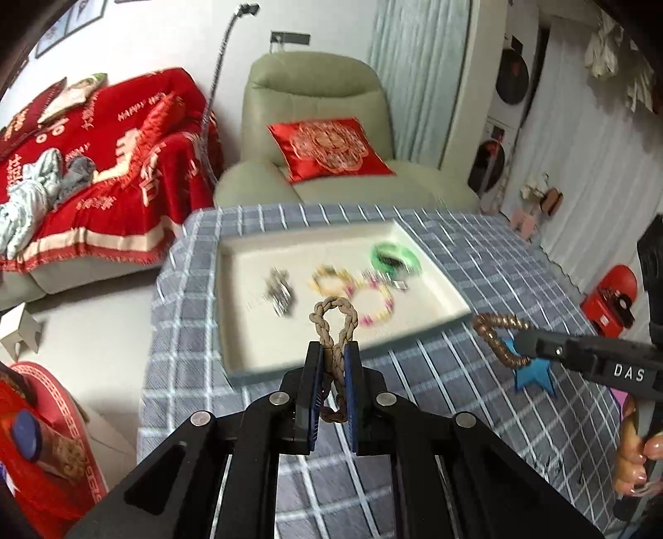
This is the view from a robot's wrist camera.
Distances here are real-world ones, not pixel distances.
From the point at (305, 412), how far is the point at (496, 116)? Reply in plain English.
Approximately 219.6 cm.

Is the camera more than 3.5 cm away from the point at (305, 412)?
Yes

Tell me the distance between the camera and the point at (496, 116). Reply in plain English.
133.7 cm or so.

